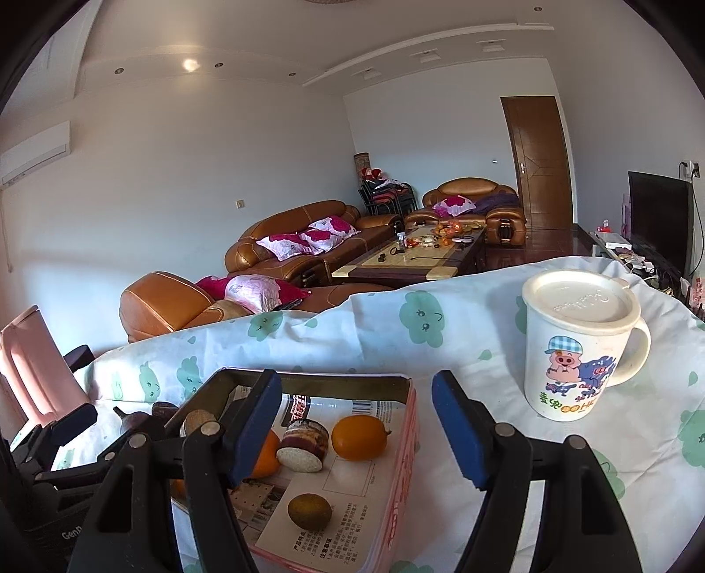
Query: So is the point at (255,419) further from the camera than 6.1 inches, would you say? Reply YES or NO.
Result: NO
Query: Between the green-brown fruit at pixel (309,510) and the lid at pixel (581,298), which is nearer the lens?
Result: the green-brown fruit
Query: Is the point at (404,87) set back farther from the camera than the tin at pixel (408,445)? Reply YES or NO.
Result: YES
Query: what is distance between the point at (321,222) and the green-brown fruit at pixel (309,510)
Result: 308.9 centimetres
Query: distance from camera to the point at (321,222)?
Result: 300.6 centimetres
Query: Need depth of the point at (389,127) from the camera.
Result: 376.6 centimetres
